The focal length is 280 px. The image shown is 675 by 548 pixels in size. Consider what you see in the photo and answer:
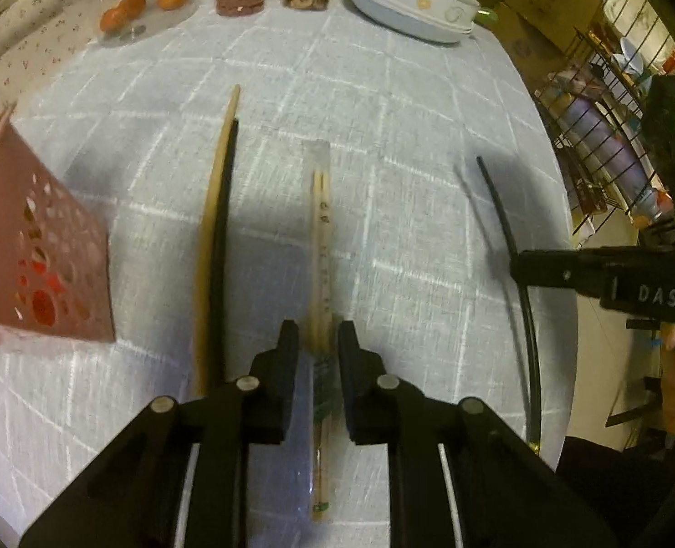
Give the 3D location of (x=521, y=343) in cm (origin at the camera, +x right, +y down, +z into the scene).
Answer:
(12.7, 4.9, 15.7)

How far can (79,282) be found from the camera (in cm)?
8.5

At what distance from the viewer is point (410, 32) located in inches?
8.75

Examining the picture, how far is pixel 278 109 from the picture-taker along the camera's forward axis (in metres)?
0.162

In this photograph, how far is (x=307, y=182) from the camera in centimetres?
15.2

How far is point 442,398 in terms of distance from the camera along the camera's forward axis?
13.7 centimetres

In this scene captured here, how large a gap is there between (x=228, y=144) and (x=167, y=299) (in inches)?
3.77

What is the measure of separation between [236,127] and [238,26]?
16.2 centimetres

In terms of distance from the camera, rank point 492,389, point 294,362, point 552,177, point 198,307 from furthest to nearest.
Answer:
point 552,177 → point 492,389 → point 198,307 → point 294,362

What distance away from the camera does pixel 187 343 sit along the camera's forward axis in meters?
0.117

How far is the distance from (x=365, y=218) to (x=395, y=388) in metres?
0.100

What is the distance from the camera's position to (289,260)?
138 mm

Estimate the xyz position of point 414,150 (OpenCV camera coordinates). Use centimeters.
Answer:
(5.5, -8.5, 17.7)

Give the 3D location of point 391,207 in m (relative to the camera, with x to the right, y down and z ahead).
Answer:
(0.032, -0.039, 0.159)

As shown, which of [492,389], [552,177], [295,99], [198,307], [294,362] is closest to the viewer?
[294,362]

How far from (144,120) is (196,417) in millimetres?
191

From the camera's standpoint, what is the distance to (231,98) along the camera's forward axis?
6.17 inches

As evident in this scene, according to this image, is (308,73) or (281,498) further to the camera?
(308,73)

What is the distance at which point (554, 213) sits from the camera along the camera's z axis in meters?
0.202

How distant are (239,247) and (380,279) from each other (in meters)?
0.074

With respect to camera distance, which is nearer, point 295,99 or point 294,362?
point 294,362

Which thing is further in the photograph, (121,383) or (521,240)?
(521,240)

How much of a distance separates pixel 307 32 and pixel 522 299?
293 mm
